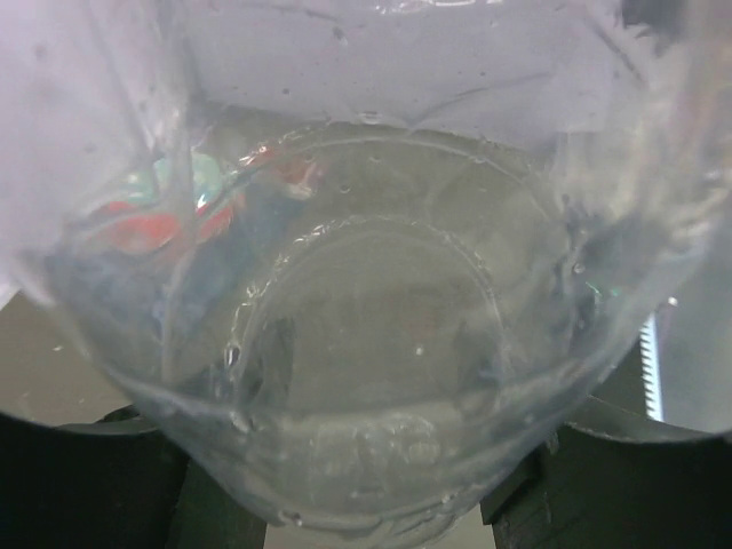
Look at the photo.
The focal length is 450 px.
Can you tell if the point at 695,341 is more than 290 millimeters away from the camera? Yes
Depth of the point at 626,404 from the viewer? 486 millimeters
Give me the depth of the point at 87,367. 546 millimeters
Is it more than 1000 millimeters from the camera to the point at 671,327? No
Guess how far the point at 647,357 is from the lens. 522 millimeters
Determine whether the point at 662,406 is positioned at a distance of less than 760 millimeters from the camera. Yes
